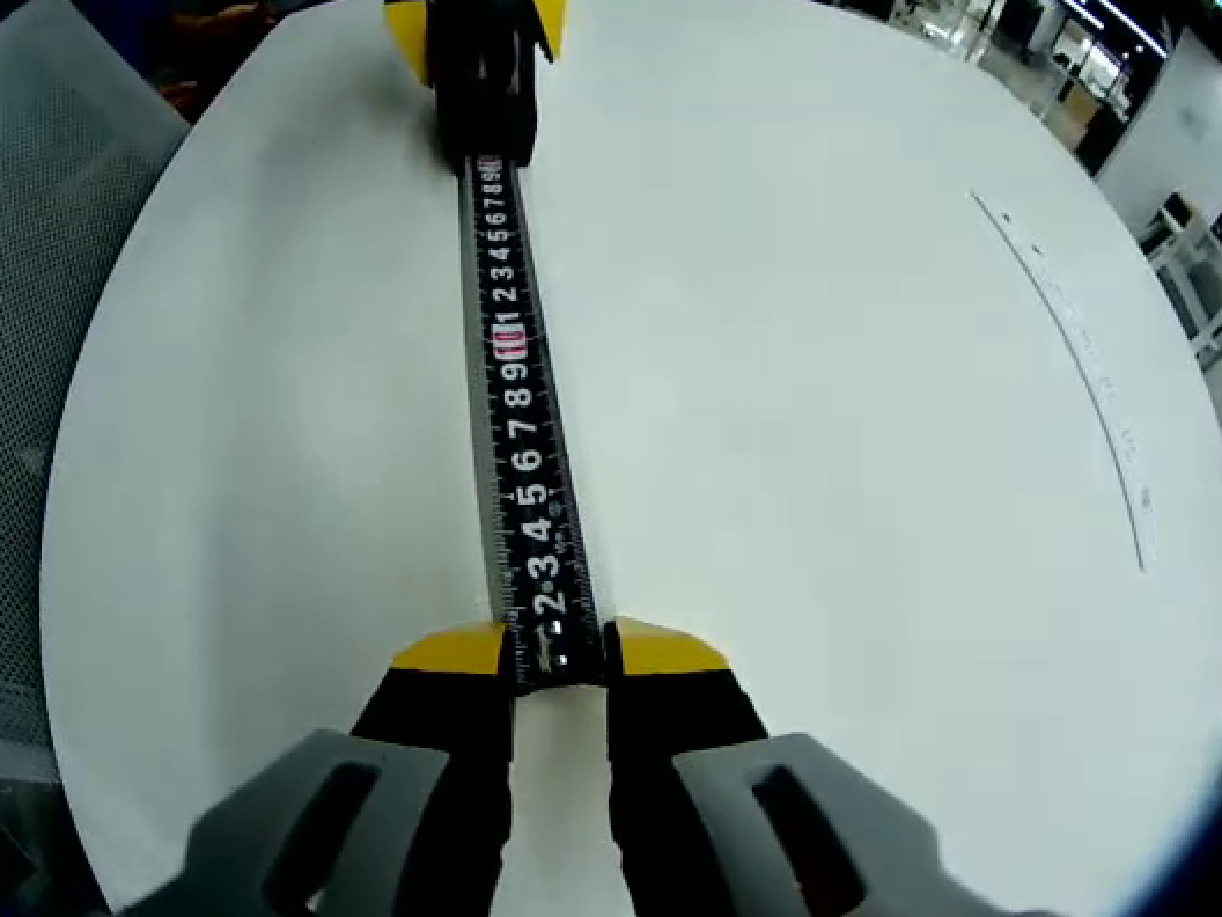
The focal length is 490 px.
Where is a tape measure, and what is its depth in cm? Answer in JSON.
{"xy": [538, 554], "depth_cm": 11.9}
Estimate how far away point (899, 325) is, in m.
0.181
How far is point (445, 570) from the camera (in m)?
0.136
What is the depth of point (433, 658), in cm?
8.7
